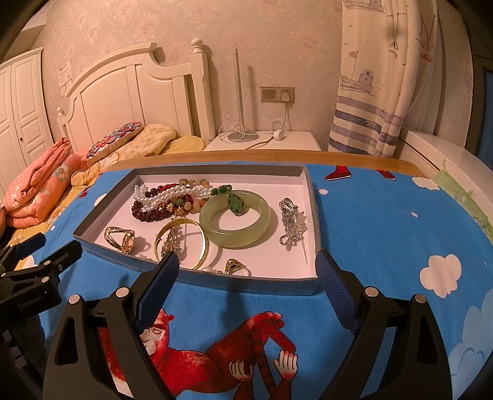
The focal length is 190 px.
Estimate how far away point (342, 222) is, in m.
0.205
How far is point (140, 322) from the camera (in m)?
0.058
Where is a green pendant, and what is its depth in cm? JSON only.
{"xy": [236, 202], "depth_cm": 22.5}
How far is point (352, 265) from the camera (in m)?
0.159
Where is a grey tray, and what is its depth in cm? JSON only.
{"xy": [197, 278], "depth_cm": 14.5}
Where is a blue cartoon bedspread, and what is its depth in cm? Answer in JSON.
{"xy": [385, 222], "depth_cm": 19.6}
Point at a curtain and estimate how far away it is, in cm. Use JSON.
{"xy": [385, 92], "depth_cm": 43.9}
